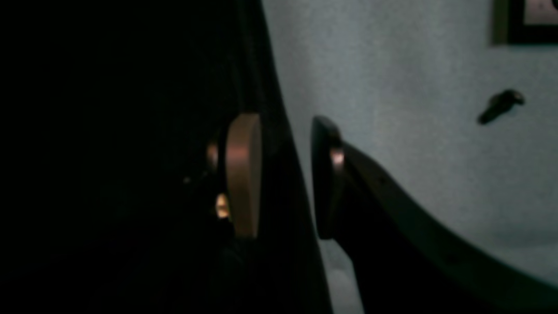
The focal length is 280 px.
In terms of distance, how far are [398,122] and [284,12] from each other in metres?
0.079

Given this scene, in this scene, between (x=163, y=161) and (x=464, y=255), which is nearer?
(x=464, y=255)

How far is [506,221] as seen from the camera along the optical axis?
0.136 metres

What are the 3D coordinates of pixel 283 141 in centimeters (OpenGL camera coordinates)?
(0.2, 0.8, -15.0)

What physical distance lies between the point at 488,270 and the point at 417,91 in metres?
0.105

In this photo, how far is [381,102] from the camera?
0.140 meters

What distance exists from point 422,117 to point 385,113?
18 mm

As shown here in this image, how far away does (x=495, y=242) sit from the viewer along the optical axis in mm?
138

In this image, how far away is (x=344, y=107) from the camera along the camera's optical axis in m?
0.143

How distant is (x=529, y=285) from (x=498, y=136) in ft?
0.364

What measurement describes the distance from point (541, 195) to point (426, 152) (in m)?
0.057

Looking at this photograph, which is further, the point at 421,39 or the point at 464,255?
the point at 421,39

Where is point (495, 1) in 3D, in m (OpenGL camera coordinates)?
(0.100, 0.071, -0.126)

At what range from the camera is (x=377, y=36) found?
0.137 metres

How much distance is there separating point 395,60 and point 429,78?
18 millimetres

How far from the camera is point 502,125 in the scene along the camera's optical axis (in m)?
0.132

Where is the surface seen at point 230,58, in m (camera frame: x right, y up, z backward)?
(-0.026, 0.052, -0.150)

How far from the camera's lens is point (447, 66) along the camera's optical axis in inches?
5.23

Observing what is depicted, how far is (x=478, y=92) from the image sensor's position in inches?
5.19

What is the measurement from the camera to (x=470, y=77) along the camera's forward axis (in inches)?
5.19

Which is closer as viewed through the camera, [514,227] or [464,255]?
[464,255]
